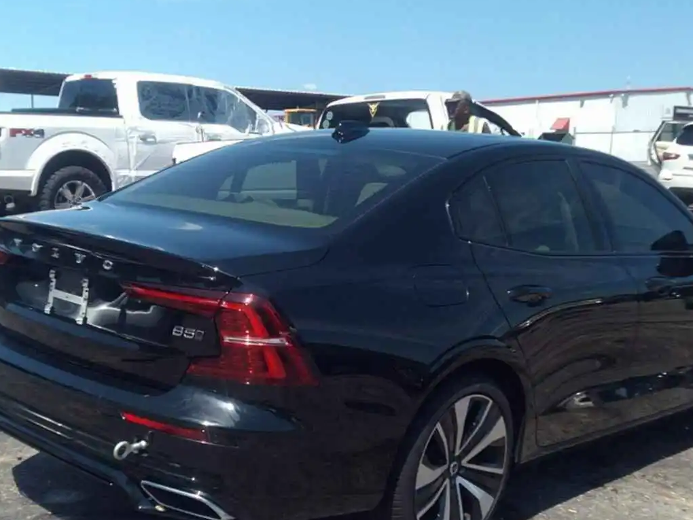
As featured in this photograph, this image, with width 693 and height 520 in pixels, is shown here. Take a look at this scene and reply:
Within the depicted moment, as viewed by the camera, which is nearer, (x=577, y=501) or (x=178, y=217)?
(x=178, y=217)

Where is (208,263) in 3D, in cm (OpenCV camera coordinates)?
(-45, 1, 329)

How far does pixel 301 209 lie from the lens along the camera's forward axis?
3.99 m

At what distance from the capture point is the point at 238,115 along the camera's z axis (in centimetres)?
1368

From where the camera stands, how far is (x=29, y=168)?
1150cm

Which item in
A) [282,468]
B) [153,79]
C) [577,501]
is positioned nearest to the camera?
[282,468]

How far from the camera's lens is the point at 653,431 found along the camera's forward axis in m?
6.00

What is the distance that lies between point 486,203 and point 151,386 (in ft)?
5.50

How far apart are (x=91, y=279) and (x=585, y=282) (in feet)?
7.18

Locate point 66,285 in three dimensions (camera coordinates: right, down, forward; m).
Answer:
(-1.03, 0.09, 3.66)

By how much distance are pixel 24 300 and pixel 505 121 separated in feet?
28.4

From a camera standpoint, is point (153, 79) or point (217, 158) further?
point (153, 79)

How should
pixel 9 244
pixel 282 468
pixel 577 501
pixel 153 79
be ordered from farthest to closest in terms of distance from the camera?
pixel 153 79, pixel 577 501, pixel 9 244, pixel 282 468

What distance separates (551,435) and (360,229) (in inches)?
54.6

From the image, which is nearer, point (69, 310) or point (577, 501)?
point (69, 310)

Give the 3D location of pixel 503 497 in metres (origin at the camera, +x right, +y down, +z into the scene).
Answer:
(0.73, 1.11, 4.67)

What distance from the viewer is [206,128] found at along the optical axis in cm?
1310

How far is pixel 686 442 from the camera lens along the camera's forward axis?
5.81 metres

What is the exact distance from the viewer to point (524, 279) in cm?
418

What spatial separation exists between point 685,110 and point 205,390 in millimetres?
33731

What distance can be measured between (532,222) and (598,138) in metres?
35.4

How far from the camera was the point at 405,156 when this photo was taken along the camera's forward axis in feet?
14.2

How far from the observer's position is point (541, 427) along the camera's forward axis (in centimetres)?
430
